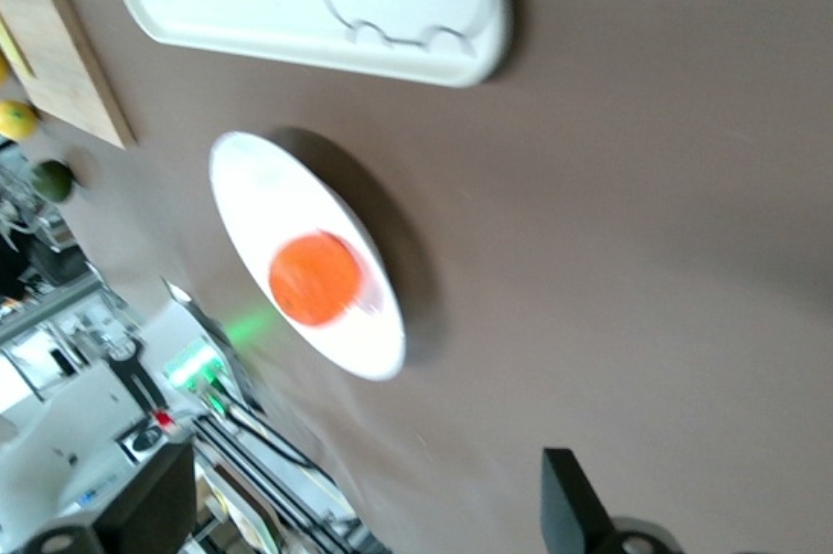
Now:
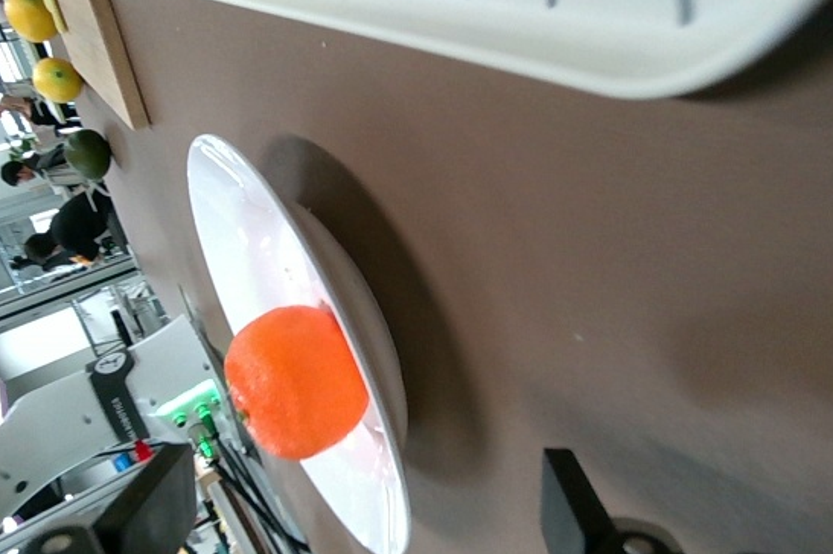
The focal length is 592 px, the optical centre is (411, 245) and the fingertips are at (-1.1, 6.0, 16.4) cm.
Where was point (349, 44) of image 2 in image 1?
[326, 73]
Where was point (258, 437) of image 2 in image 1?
[299, 317]
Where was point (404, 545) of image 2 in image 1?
[397, 363]
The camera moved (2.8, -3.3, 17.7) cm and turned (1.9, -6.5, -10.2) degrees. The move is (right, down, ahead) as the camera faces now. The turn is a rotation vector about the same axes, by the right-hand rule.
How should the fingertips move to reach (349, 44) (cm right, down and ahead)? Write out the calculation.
Same point in image 1: (326, 73)
Lens distortion: small
Without the rotation = (326, 73) rotated by (-1.9, 6.5, 10.2) degrees = (423, 89)
Parallax in x = 423 − 349 = 74 px
Pixels from centre = 423 − 411 = 12 px
Depth = (focal length × move right − pixels from centre × move ahead) / parallax = (592 × 2.8 − 12 × 17.7) / 74 = (1657.6 − 212.4) / 74 = 1445.2 / 74 = 19.5 cm
Right of the camera = (x − centre x) × depth / focal length = (349 − 411) × 19.5 / 592 = -2.0 cm
Down from the camera = (y − centre y) × depth / focal length = (44 − 245) × 19.5 / 592 = -6.6 cm
From the fingertips = (right, down, depth) − fingertips = (-2.0, -6.6, 19.5) − (-1.1, 6.0, 16.4) = (-0.9, -12.6, 3.1) cm
Would closing now pinch that exact spot? no
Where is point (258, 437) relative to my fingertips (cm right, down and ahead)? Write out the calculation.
Same point in image 1: (299, 317)
Lens distortion: small
Without the rotation = (299, 317) rotated by (-1.9, 6.5, 10.2) degrees = (354, 321)
Parallax in y = 321 − 437 = -116 px
Pixels from centre = 321 − 245 = 76 px
Depth = (focal length × move down − pixels from centre × move ahead) / parallax = (592 × (-3.3) − 76 × 17.7) / (-116) = (-1953.6 − 1345.2) / (-116) = -3298.8 / (-116) = 28.4 cm
Right of the camera = (x − centre x) × depth / focal length = (258 − 411) × 28.4 / 592 = -7.3 cm
Down from the camera = (y − centre y) × depth / focal length = (437 − 245) × 28.4 / 592 = 9.2 cm
From the fingertips = (right, down, depth) − fingertips = (-7.3, 9.2, 28.4) − (-1.1, 6.0, 16.4) = (-6.2, 3.2, 12.0) cm
Would closing now pinch that exact spot? no
